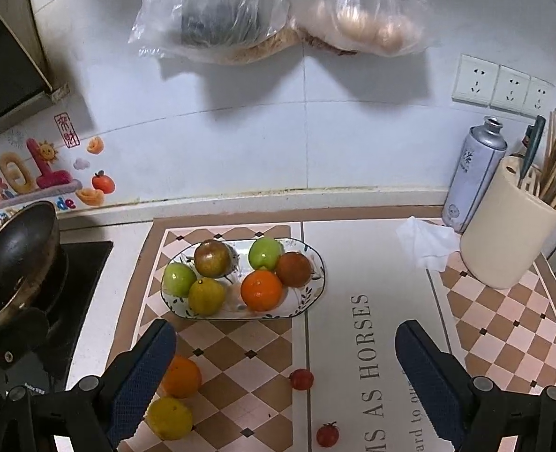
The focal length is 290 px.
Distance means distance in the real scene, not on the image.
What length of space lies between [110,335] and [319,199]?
0.481 metres

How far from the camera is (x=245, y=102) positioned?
0.447 m

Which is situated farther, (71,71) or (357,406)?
(71,71)

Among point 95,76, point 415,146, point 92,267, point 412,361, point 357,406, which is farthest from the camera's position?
point 92,267

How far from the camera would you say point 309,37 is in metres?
0.339

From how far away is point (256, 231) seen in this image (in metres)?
0.574

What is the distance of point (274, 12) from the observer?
0.288 m

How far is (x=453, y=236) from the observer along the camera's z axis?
1.676 feet

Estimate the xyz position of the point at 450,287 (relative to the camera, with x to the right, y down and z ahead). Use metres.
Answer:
(0.305, 0.105, 0.440)

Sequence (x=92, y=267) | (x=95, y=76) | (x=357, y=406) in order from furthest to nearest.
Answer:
1. (x=92, y=267)
2. (x=95, y=76)
3. (x=357, y=406)

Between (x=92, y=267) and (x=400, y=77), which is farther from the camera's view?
(x=92, y=267)

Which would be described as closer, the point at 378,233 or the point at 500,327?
the point at 500,327

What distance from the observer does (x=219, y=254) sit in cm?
46.2

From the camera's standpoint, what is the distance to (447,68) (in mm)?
374

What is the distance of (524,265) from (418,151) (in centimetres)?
29.5

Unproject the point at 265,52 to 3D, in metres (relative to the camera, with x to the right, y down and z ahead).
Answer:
(-0.018, -0.239, 0.347)

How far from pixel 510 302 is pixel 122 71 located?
799mm

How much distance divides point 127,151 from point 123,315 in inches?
12.35

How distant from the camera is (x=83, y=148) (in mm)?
489

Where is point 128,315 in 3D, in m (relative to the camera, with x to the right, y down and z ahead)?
(-0.271, 0.158, 0.455)

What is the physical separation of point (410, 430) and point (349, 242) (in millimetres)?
348

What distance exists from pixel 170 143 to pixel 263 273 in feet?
0.971

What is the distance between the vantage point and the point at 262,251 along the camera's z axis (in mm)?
467
